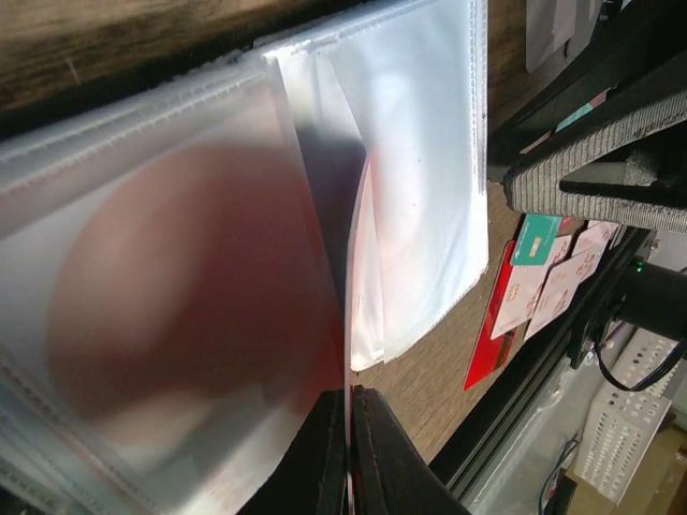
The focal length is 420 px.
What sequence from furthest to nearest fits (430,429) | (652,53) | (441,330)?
1. (430,429)
2. (441,330)
3. (652,53)

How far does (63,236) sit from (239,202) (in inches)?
1.10

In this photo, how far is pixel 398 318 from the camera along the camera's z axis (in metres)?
0.12

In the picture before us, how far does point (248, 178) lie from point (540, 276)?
22.2 cm

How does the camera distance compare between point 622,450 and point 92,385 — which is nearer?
point 92,385

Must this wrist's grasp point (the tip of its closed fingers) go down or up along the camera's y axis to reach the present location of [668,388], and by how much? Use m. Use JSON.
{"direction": "down", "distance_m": 0.152}

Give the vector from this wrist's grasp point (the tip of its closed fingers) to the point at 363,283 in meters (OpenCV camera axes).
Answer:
(0.003, -0.029, 0.013)

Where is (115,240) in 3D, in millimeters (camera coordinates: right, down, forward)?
(-36, -3, 64)

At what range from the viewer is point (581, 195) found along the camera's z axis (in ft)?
0.44

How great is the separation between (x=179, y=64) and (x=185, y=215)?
26 millimetres

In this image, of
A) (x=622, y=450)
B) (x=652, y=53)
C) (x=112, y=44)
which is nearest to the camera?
(x=112, y=44)

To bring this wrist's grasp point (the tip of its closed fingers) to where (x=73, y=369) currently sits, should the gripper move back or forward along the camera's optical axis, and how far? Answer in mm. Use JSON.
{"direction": "back", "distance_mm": 28}

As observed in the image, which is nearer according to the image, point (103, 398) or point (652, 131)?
point (103, 398)

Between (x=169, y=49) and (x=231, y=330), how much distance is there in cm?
5.3

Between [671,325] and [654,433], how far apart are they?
30.6 cm

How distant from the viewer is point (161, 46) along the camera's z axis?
68 mm

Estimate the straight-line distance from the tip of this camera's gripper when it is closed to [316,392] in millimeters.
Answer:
20

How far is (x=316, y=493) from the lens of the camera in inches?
2.12

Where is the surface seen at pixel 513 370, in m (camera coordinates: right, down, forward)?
(0.121, 0.080, 0.306)

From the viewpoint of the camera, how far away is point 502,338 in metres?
0.24

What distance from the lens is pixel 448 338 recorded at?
0.620ft

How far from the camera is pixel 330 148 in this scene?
0.09m

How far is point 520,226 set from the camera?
20.5cm

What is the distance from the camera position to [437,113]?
0.10 meters

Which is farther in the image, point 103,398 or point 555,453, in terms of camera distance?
point 555,453

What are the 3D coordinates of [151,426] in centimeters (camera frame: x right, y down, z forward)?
(-3.9, 3.3, 8.3)

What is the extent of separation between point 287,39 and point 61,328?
61 millimetres
